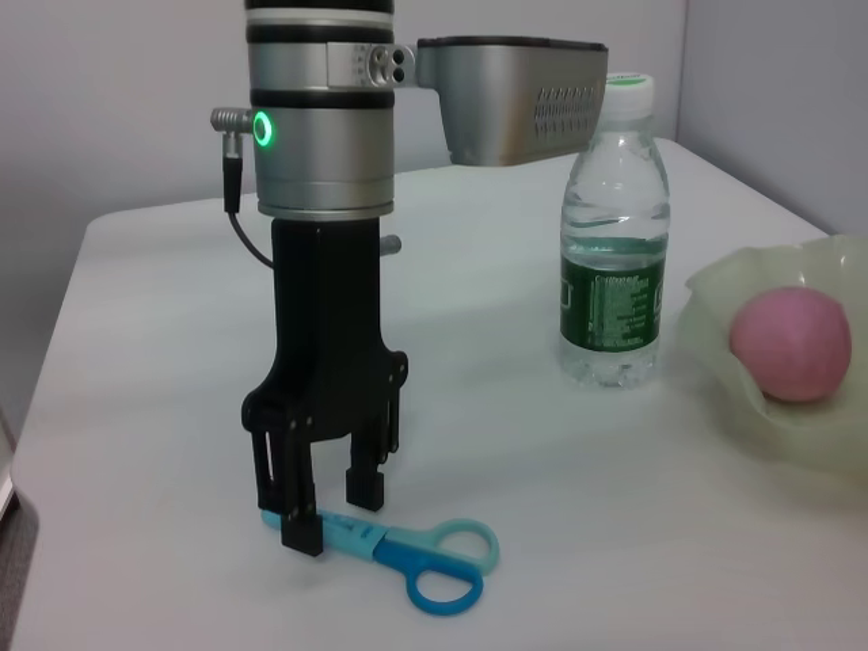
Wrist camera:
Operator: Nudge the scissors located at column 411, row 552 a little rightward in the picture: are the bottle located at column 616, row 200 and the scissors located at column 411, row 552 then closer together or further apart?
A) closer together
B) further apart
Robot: A
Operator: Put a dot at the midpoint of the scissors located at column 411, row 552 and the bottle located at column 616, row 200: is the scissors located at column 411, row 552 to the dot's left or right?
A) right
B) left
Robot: B
